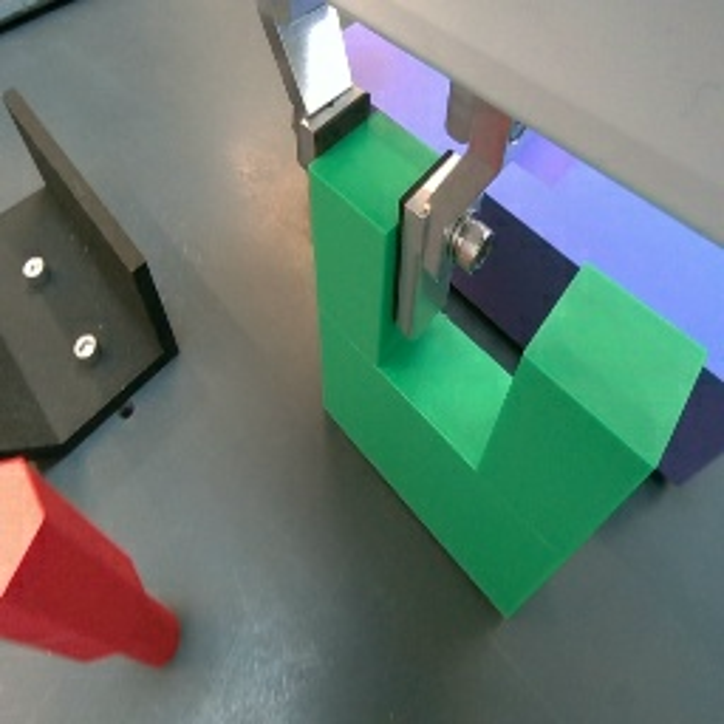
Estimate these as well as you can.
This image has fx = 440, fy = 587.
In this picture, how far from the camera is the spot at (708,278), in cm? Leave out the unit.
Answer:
17
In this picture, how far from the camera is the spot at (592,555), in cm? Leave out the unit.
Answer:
18
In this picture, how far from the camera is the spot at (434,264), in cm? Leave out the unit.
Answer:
12
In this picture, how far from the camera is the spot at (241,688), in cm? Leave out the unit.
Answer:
16
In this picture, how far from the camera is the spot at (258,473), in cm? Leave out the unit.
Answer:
19
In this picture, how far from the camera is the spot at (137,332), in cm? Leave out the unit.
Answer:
21
